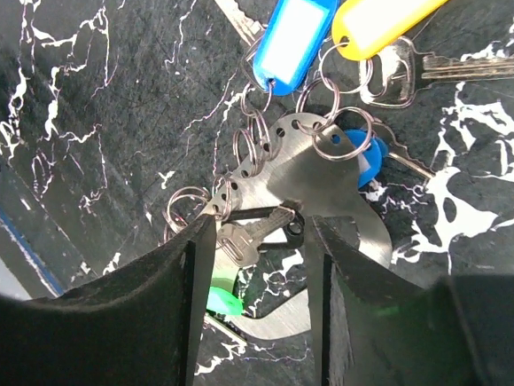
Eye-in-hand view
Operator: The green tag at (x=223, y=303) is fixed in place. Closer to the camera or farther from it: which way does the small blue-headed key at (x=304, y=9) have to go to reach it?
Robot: farther
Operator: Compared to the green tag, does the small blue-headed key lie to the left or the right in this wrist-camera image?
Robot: right
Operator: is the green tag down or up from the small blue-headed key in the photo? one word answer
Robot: down
